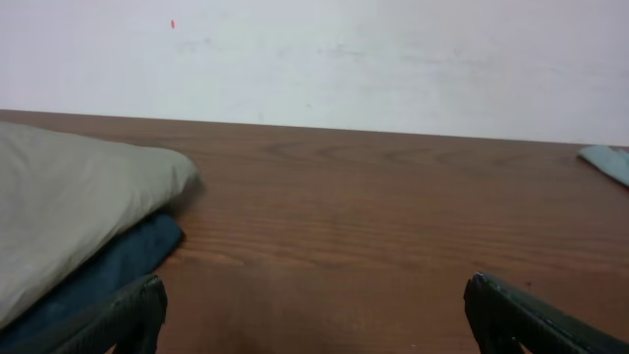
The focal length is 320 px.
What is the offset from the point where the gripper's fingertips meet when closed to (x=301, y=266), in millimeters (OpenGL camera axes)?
(-15, -55, -222)

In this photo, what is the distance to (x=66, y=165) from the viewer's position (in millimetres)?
295

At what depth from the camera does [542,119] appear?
623mm

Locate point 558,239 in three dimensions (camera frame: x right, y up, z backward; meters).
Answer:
(0.295, -0.076, -0.387)

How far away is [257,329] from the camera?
257mm

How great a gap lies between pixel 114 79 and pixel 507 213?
0.663m

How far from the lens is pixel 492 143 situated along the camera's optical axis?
0.624 m

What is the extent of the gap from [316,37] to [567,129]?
53.3 cm

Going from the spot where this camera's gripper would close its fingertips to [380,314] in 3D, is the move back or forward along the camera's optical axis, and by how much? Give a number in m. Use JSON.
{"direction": "forward", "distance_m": 0.184}

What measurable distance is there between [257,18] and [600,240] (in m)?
0.575

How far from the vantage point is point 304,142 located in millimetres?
556

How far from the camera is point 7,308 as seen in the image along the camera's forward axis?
0.639 ft

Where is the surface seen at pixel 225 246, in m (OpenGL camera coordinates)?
(-0.096, -0.072, -0.333)

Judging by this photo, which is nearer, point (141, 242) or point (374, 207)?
point (141, 242)

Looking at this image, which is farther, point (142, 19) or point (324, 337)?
point (142, 19)

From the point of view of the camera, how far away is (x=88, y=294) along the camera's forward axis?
24.3 cm

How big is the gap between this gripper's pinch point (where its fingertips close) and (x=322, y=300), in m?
0.206

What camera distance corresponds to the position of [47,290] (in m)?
0.217

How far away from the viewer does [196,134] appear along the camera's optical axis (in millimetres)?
549

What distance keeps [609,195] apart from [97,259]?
26.61 inches

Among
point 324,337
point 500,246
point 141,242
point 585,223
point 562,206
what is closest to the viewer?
point 324,337

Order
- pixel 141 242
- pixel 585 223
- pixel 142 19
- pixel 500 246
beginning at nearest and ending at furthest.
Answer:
1. pixel 141 242
2. pixel 500 246
3. pixel 585 223
4. pixel 142 19

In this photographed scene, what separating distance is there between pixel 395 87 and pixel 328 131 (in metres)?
0.145

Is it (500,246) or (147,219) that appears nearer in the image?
(147,219)

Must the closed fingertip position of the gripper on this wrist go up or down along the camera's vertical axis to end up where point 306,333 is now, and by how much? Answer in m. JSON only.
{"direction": "down", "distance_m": 0.093}

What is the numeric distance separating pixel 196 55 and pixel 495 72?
0.530 m

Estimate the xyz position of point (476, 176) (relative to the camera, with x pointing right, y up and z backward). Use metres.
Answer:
(0.251, 0.001, -0.503)
